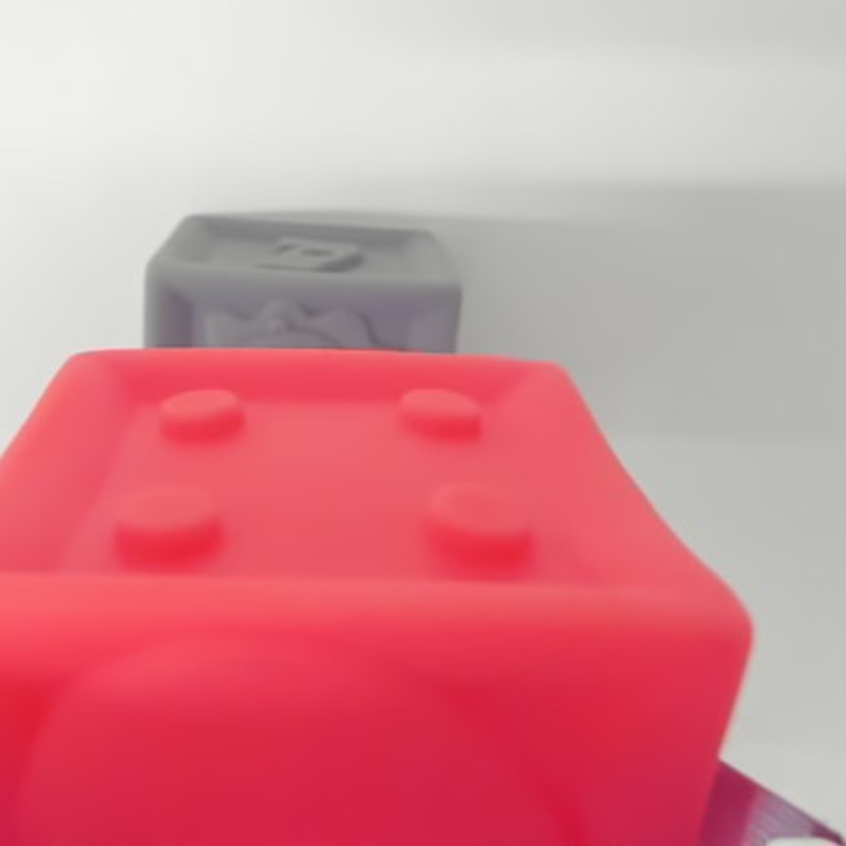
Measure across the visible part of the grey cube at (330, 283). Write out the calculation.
True span ≈ 5.2 cm
Edges: (148, 280), (460, 286)
Span in pixels = √((460 - 148)² + (286 - 280)²) = 312 px
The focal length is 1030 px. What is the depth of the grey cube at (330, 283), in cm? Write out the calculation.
Depth = focal length · true span / span in pixels = 1030 · 5.2 / 312 = 17.2 cm
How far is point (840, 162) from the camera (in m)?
0.220
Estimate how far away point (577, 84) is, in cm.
21.5
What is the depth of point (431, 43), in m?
0.213
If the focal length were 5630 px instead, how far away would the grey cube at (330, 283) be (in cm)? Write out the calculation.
Depth = focal length · true span / span in pixels = 5630 · 5.2 / 312 = 93.8 cm
